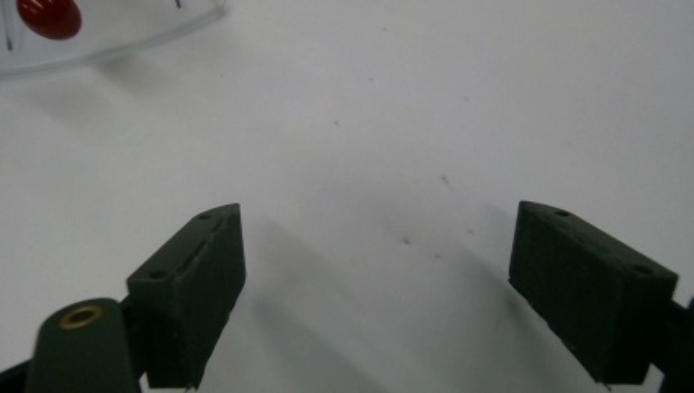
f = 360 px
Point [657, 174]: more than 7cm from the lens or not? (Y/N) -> Y
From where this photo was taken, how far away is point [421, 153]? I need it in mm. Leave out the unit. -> 131
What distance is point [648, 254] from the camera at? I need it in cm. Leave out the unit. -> 11.2
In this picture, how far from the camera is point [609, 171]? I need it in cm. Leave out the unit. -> 12.5
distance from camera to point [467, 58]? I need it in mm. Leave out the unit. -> 152
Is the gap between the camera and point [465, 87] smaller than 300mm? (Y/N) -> Y
